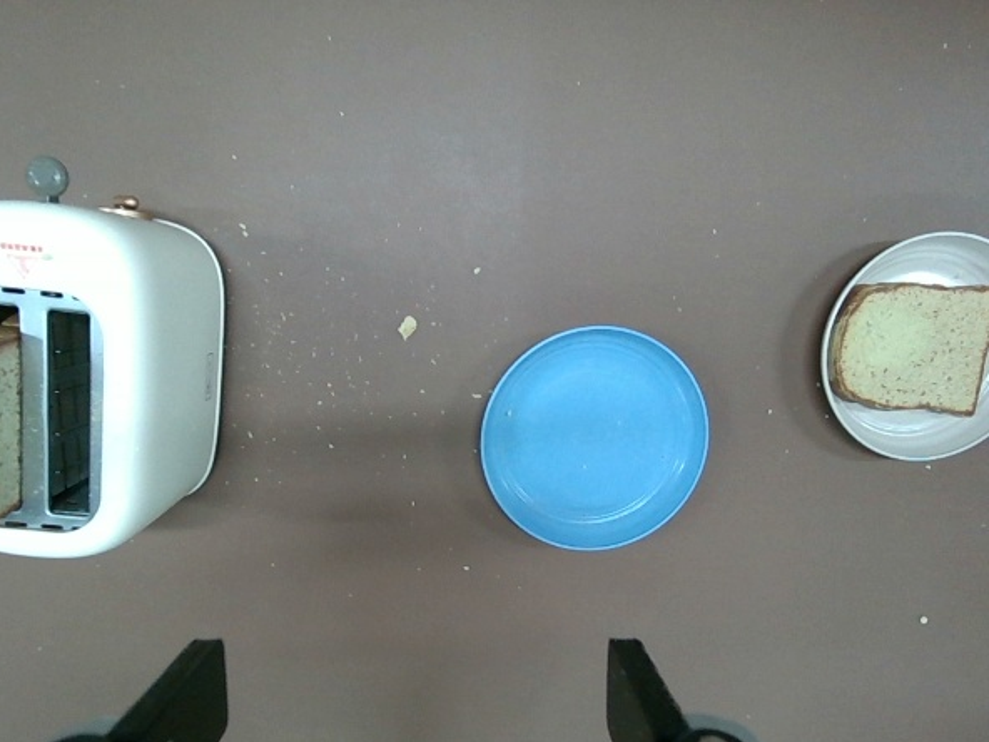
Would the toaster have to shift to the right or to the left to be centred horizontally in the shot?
right
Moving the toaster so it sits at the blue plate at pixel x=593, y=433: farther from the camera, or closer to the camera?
farther
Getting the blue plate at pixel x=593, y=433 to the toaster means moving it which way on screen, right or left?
left
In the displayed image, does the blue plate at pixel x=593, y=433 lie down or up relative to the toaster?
down
